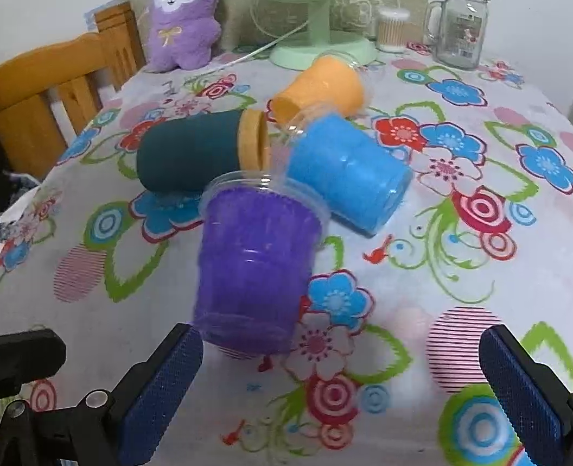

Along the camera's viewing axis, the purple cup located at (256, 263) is 158 mm out.
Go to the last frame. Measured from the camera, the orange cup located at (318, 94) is 289 mm away.
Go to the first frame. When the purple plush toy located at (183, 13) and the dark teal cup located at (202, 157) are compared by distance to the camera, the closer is the dark teal cup.
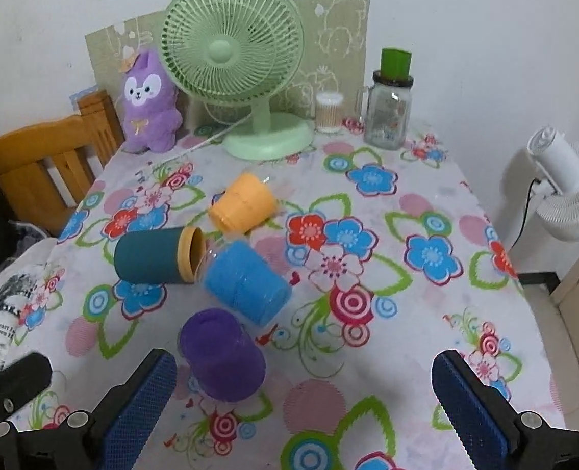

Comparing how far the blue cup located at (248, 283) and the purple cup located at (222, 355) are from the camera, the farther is the blue cup.
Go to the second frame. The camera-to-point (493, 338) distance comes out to 291 mm.
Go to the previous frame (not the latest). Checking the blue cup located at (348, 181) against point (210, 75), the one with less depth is the blue cup located at (348, 181).
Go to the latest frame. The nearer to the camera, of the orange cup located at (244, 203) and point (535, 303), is the orange cup located at (244, 203).
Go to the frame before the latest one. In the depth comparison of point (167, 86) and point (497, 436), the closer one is point (497, 436).
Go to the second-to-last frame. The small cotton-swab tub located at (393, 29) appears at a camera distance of 473 mm.
